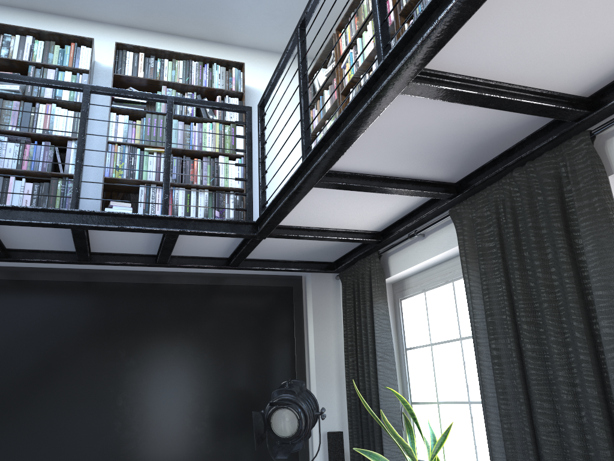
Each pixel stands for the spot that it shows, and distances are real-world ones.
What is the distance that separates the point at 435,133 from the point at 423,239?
1107mm

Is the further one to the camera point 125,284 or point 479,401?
point 125,284

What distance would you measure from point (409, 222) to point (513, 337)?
1.16m

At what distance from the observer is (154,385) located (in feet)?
12.6

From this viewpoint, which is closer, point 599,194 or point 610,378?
point 610,378

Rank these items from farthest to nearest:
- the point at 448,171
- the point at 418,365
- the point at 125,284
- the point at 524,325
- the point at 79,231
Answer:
the point at 125,284
the point at 418,365
the point at 79,231
the point at 448,171
the point at 524,325

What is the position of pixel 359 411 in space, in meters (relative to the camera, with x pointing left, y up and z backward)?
(-0.36, -1.38, -3.64)

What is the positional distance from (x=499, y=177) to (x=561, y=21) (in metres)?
1.06

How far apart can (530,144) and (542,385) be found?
1.02 meters

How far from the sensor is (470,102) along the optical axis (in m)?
1.92

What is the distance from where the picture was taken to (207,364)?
3990 mm

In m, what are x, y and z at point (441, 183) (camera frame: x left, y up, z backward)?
(-0.71, 0.14, -2.81)

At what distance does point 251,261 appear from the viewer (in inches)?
165

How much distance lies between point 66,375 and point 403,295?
2385 millimetres

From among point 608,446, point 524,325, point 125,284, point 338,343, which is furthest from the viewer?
point 338,343

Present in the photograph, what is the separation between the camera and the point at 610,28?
1.66 metres

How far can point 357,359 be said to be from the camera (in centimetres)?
375

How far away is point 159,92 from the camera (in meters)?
4.17

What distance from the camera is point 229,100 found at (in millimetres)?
4361

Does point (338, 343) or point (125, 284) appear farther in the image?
point (338, 343)

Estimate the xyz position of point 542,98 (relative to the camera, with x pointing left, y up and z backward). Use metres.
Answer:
(-0.89, 0.42, -2.01)

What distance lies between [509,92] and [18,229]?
9.45 ft

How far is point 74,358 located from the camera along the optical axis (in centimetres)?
371
